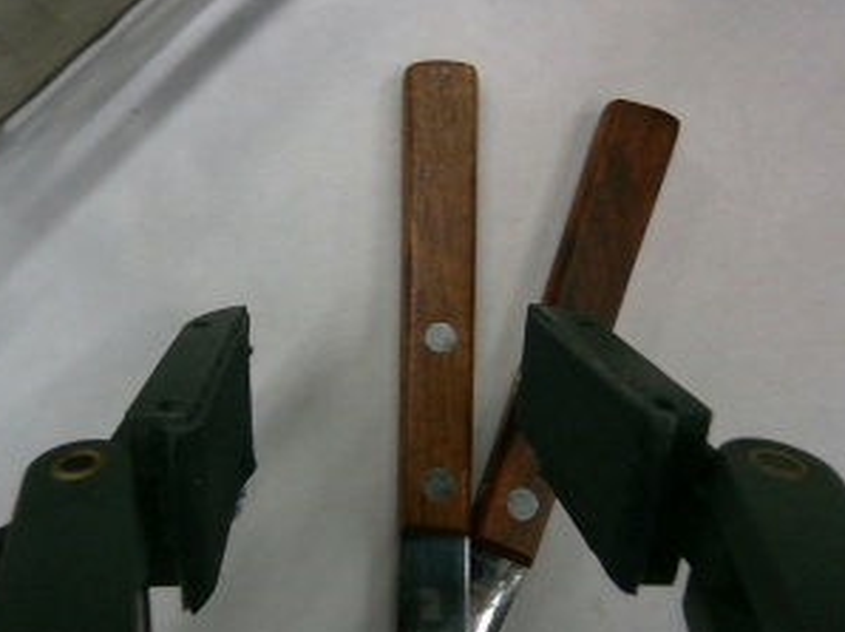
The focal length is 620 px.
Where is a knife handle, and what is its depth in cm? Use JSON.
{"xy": [440, 80], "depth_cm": 13.1}
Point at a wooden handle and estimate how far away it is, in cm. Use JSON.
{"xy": [630, 148], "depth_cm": 12.8}
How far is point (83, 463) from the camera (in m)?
0.07
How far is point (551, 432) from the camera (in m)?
0.09
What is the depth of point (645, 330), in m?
0.13
